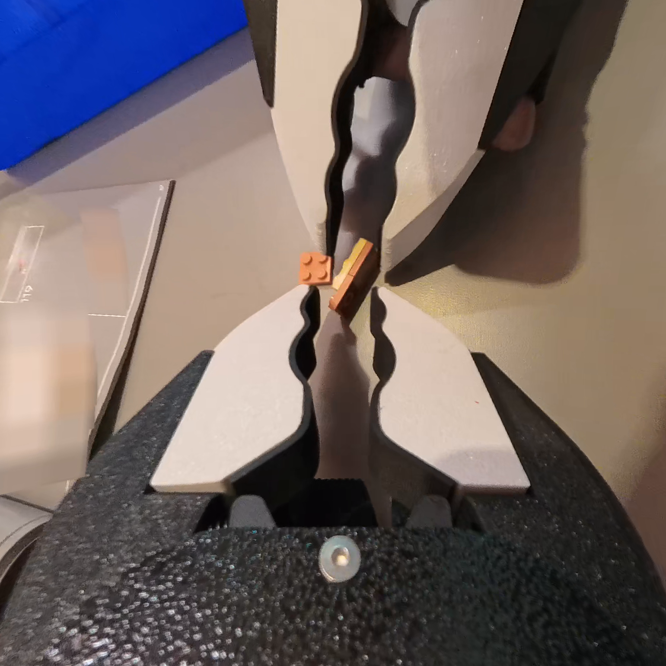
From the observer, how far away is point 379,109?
0.17 meters

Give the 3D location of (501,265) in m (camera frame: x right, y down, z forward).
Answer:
(0.069, -0.028, 0.138)

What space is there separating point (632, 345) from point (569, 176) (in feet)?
0.23

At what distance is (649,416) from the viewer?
112 millimetres

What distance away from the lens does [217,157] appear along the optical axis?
8.07 inches

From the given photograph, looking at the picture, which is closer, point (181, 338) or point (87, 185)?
point (181, 338)

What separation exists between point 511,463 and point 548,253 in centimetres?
10.1

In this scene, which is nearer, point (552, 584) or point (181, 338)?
point (552, 584)

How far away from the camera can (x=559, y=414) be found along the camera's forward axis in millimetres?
121

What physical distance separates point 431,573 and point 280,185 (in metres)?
0.18

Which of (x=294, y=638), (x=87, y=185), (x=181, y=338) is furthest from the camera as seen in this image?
(x=87, y=185)

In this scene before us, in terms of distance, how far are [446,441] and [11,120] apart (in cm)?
33.9

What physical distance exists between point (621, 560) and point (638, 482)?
3.16 inches

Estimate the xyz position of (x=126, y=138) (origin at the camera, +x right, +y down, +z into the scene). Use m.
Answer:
(-0.139, -0.132, 0.237)

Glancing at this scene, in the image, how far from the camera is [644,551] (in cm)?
5.3

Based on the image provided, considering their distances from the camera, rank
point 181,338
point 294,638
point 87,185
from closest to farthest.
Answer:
point 294,638, point 181,338, point 87,185

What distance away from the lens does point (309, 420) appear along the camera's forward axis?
75 mm

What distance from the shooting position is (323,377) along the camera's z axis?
0.503 ft

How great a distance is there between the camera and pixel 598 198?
131 mm

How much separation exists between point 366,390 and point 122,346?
0.439 ft

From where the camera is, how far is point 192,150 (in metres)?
0.21

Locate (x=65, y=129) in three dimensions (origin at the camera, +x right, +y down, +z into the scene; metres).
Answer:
(-0.195, -0.150, 0.258)

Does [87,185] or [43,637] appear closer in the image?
[43,637]
